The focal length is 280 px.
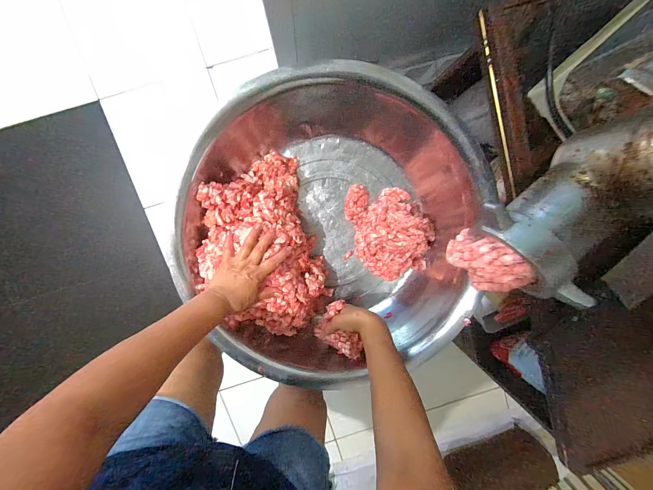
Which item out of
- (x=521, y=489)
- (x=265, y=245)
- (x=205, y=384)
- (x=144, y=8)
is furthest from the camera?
(x=521, y=489)

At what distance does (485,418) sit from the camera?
1.339 meters

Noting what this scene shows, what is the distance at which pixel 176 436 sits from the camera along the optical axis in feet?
1.539

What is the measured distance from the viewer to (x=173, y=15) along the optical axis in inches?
38.13

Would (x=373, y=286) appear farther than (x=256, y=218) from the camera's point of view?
Yes

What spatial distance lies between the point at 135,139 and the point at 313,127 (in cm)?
78.1

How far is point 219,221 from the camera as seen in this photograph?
22.11 inches

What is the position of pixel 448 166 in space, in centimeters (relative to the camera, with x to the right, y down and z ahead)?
(29.3, -18.8, 67.2)

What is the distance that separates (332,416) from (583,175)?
4.423ft

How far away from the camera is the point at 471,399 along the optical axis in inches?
55.03

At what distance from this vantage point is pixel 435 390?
1482mm

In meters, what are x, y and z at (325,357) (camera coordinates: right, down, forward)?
(-0.003, 0.273, 0.679)

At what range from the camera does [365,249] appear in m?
0.604

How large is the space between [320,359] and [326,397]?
0.768 metres

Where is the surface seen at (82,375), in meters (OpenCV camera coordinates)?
(-0.262, 0.140, 0.300)

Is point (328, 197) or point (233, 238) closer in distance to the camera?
point (233, 238)

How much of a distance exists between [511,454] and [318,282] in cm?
134.4

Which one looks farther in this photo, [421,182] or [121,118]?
[121,118]

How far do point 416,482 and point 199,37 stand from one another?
131.3 cm

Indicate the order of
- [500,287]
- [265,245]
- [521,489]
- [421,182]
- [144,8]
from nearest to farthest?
[500,287]
[265,245]
[421,182]
[144,8]
[521,489]

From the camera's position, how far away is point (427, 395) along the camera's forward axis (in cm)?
149.0

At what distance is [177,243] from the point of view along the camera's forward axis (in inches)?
21.16

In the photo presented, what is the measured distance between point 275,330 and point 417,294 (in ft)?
1.074
